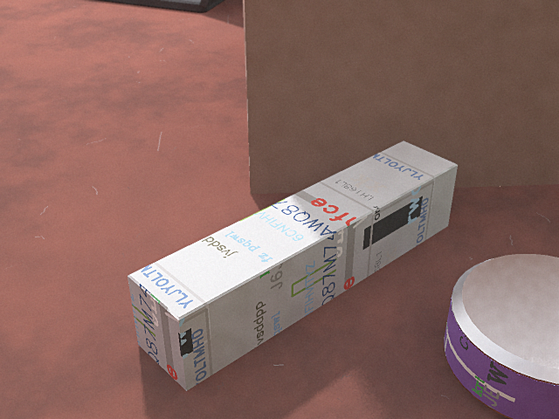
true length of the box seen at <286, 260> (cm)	19.7
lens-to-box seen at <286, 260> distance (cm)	32.0
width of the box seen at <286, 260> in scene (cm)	5.8
